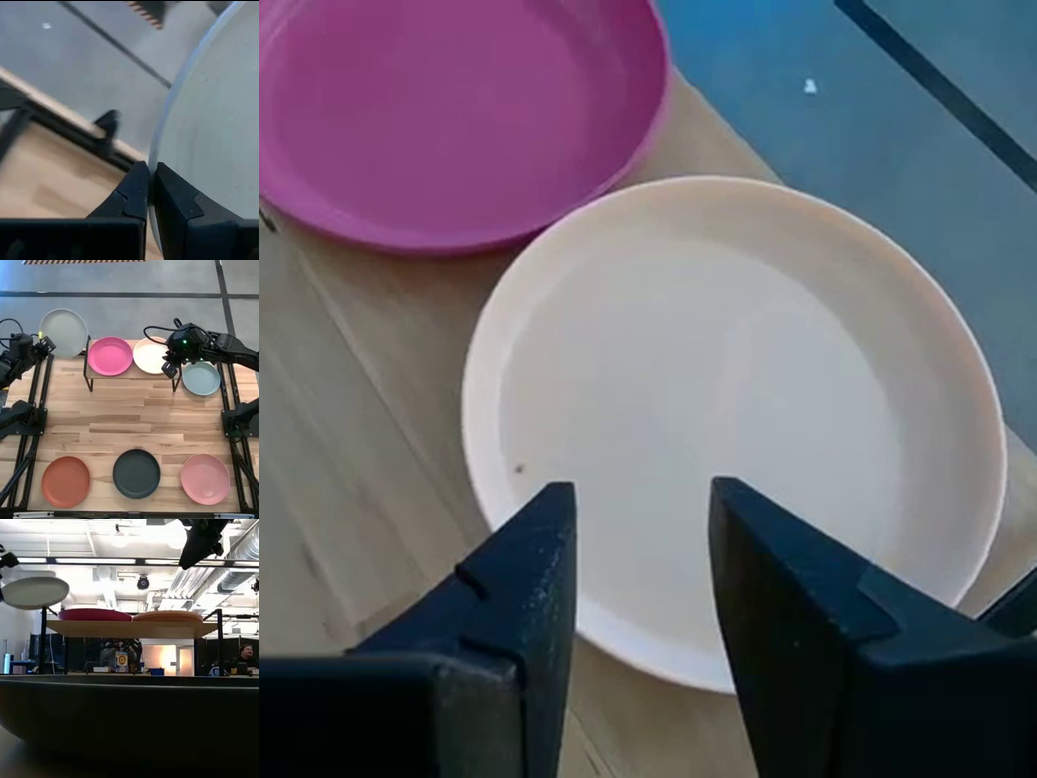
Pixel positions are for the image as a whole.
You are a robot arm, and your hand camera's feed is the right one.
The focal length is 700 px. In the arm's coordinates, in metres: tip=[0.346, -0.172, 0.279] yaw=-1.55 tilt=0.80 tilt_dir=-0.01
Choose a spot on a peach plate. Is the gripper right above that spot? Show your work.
Peach plate: at (739, 411)
Spot straight below the gripper: (594, 615)
Error right in the picture ≈ 0.057 m
Error up in the picture ≈ 0.076 m
Picture right, in the arm's axes = (cos(yaw), sin(yaw)) = (cos(-1.55), sin(-1.55)) = (0.021, -1.000)
Picture up, in the arm's axes = (-sin(yaw), cos(yaw)) = (1.000, 0.021)
Move = error right * picture right + error up * picture up = 0.057 * (0.021, -1.000) + 0.076 * (1.000, 0.021) = (0.077, -0.055) m
Goal = tip + move = (0.346, -0.172) + (0.077, -0.055) = (0.423, -0.227) m
Distance to move = sqrt(0.077^2 + (-0.055)^2) = 0.095 m
Lined up (within 0.02 m)? 0.095 >= 0.02, so no
